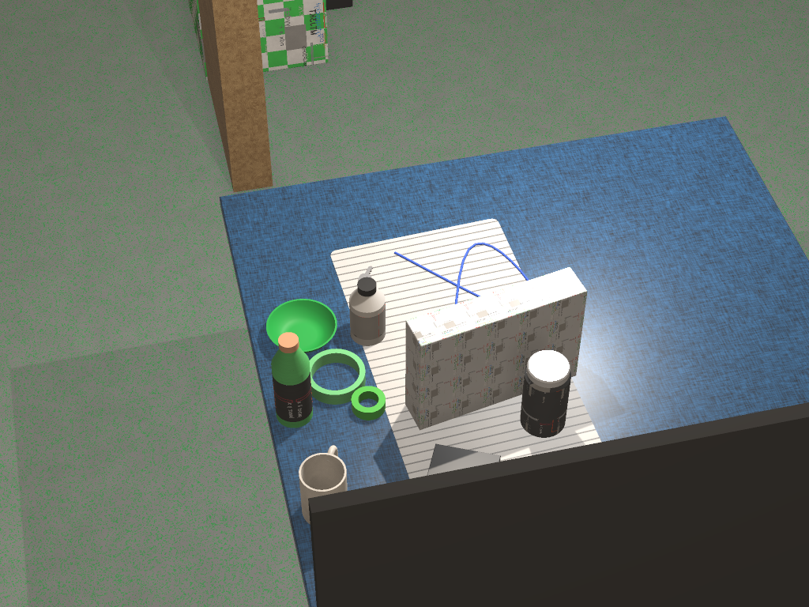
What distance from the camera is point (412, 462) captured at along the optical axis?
2.279m

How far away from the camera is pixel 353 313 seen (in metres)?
2.390

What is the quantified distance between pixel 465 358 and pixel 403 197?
1.688 feet

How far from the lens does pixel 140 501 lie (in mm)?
3288

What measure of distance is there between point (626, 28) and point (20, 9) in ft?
5.837

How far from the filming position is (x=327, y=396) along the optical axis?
2.342 m

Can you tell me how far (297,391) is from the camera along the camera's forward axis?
2.261m

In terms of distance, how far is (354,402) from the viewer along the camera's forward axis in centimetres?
233.2

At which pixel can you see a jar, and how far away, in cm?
[545, 393], 222.6 cm

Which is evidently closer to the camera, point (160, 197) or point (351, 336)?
point (351, 336)

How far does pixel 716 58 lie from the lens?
169.91 inches

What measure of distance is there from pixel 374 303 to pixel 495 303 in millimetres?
232

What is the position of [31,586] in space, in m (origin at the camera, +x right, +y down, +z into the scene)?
(-0.773, 0.586, 3.145)

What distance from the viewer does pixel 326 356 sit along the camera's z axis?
2.394 metres

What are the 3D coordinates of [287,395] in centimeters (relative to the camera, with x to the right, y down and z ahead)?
(-17.5, 13.8, 226.6)

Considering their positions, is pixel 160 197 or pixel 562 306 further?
pixel 160 197

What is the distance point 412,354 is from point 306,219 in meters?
0.495
